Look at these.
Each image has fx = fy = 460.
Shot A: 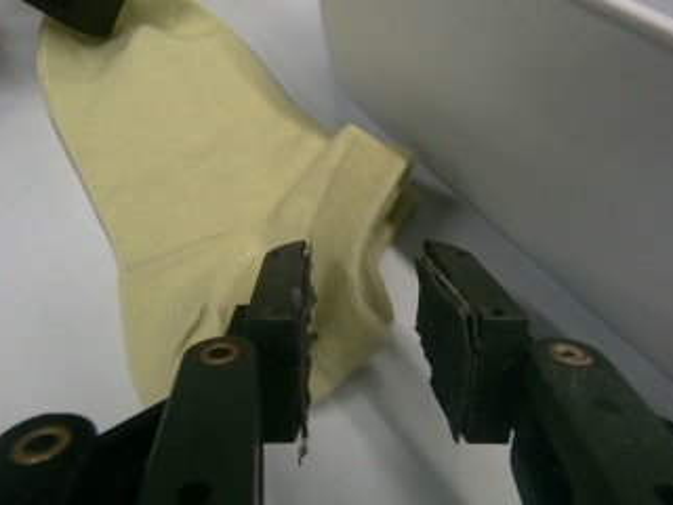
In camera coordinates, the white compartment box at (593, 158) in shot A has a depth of 9 centimeters.
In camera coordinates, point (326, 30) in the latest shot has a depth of 15 centimeters.
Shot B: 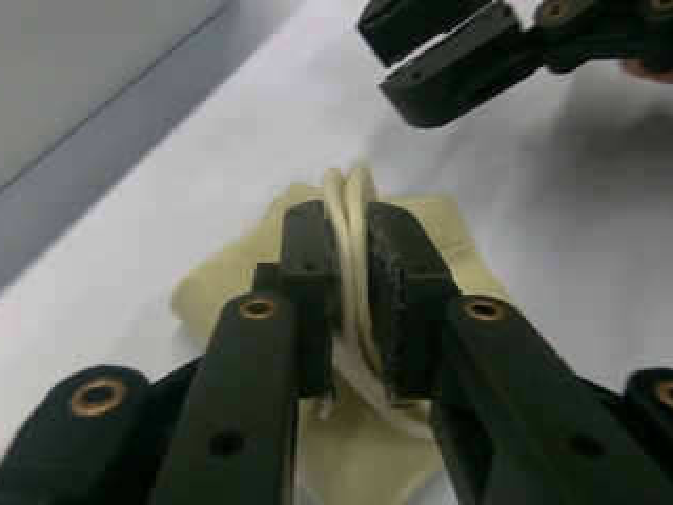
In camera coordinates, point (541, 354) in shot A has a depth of 7 centimeters.
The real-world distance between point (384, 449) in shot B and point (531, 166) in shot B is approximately 14 centimeters.
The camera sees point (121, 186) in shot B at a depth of 16 centimeters.
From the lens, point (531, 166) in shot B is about 19 centimeters away.
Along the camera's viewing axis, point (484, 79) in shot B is 13 centimeters out.
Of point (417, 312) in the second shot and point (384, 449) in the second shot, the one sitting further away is point (384, 449) in the second shot.
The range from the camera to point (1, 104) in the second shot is 13 centimeters.
